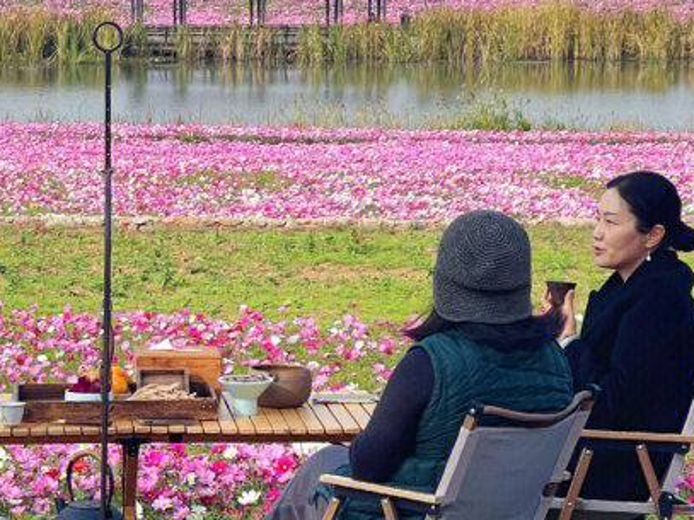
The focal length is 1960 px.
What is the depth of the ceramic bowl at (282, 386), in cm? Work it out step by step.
Endpoints: (254, 368), (311, 369)
Physical size ≈ 18.6 cm
Size in the image = sqrt((311 - 254)^2 + (369 - 368)^2) = 57 px
Distance from the camera = focal length * physical size / size in the image = 1960 * 18.6 / 57 = 639.6 cm
